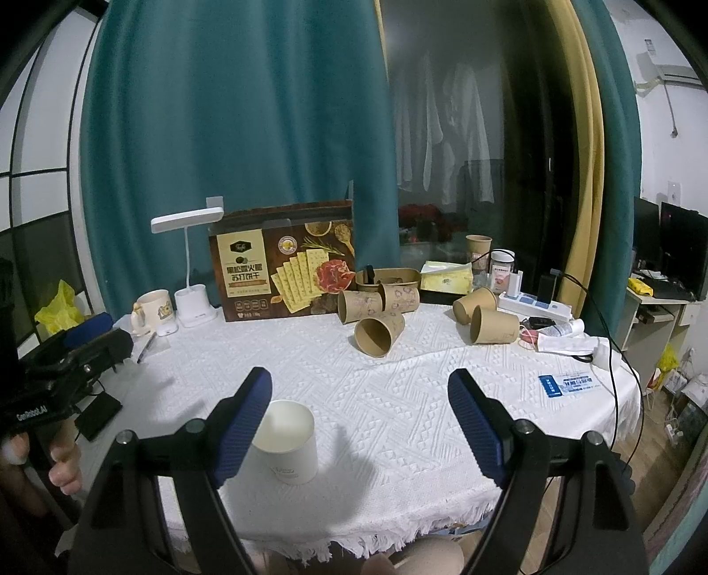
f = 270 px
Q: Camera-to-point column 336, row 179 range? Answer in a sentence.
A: Measured from the camera, point column 336, row 179 is 650 millimeters away.
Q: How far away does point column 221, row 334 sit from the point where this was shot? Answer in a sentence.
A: Looking through the camera, point column 221, row 334 is about 564 millimeters away.
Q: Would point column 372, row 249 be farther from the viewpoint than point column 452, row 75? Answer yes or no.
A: No
